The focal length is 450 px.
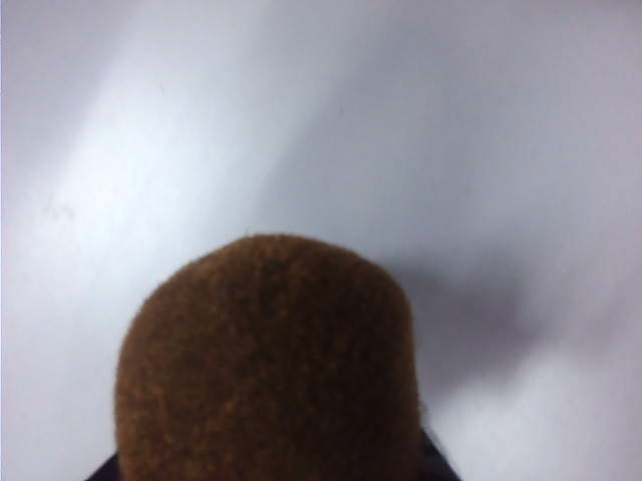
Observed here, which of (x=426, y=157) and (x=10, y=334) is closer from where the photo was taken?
(x=426, y=157)

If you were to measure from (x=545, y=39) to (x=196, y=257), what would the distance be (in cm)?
15.5

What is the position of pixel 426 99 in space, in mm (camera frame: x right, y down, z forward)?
(36, -51, 166)

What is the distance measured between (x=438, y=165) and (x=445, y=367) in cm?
7.5

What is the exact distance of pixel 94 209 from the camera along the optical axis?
0.207 metres

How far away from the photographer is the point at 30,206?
8.53 inches

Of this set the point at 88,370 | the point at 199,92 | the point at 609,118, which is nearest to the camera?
the point at 609,118

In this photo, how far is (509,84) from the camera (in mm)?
159

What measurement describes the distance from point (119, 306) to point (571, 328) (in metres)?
0.183

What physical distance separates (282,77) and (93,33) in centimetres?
9.3

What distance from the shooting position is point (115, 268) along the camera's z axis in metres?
0.205

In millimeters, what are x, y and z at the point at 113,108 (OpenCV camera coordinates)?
(-94, -57, 202)

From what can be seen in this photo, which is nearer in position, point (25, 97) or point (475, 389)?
point (475, 389)

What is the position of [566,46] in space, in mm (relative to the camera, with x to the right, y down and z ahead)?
(80, -65, 154)

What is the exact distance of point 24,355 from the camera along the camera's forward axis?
0.222 metres

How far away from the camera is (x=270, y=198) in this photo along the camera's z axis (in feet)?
0.604

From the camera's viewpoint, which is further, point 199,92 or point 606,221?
point 199,92

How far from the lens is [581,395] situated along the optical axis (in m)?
0.158

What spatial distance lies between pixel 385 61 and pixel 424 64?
0.57 inches

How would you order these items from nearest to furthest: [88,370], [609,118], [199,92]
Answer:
[609,118], [199,92], [88,370]

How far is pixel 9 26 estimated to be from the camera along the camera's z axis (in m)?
0.217

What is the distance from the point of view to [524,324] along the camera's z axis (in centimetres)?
16.2

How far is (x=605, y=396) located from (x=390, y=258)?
8.6 cm
